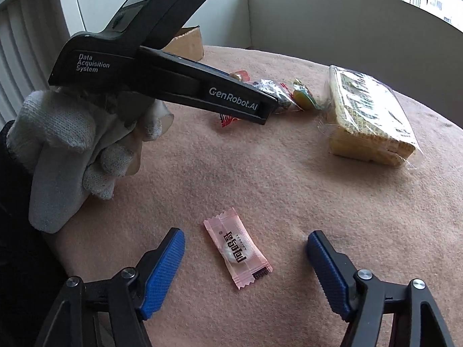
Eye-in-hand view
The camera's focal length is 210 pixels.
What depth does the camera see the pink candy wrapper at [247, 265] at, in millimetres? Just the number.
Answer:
109
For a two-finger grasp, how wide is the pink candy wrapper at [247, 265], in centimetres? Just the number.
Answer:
1.9
